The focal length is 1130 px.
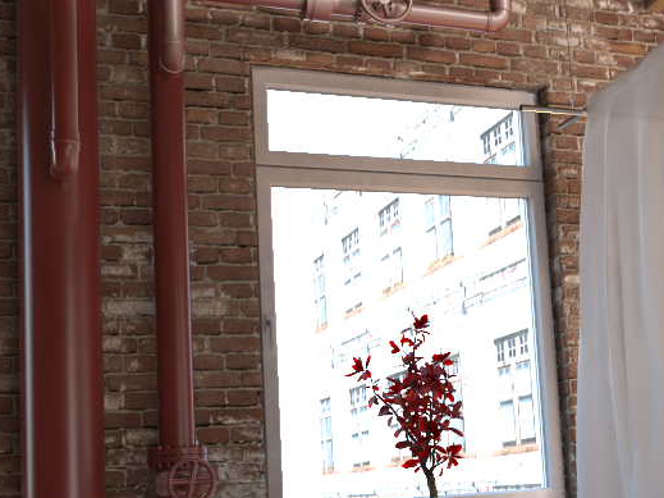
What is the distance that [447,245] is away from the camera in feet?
15.3

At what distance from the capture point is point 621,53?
5.03 metres

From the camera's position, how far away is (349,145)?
4.64 metres

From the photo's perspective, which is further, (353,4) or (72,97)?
(353,4)

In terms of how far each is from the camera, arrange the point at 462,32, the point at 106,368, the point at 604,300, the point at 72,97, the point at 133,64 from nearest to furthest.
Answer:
the point at 604,300 → the point at 72,97 → the point at 106,368 → the point at 133,64 → the point at 462,32

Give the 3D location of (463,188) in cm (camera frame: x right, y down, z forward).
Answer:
(55, -25, 473)

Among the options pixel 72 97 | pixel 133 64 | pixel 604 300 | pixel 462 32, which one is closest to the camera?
pixel 604 300

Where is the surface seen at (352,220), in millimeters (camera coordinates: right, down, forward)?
(85, -111, 4576)

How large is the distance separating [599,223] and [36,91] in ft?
6.34

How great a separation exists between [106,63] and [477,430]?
200cm

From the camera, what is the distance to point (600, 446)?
10.1 ft

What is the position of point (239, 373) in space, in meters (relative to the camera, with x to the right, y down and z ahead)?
(-0.33, 0.46, 4.22)

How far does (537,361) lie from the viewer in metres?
4.68

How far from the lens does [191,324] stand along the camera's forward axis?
3.99 metres

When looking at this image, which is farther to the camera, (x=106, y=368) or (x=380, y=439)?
(x=380, y=439)

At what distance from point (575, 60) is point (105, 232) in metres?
2.15

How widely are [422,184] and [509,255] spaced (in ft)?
1.58

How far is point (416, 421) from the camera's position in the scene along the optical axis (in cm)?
413

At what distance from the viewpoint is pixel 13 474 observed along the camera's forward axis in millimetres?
3927

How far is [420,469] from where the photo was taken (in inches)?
174

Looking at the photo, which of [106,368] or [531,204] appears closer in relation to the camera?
[106,368]

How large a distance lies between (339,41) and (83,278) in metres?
1.47

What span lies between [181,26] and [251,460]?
155cm
